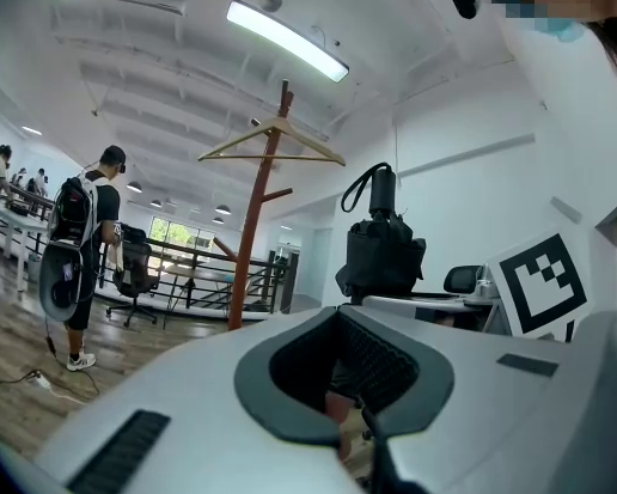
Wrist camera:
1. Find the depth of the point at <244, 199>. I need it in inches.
191.4
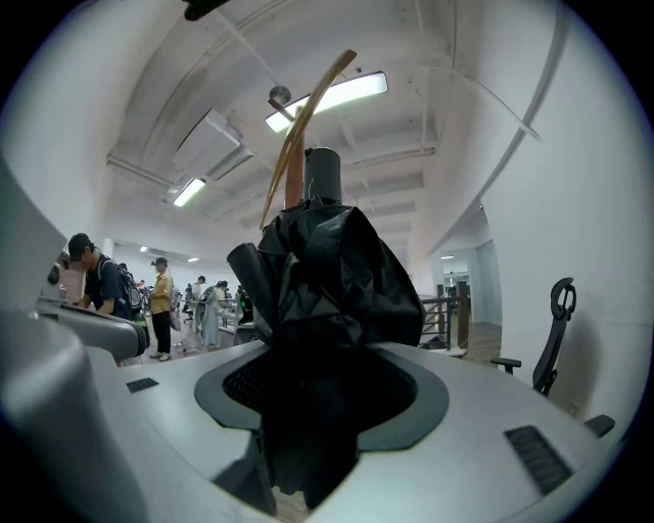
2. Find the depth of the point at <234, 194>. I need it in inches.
119.8
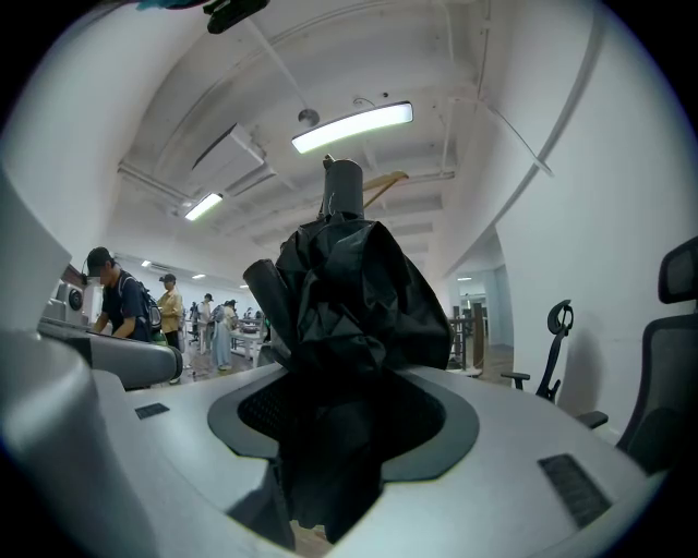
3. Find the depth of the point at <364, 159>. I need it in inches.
87.0
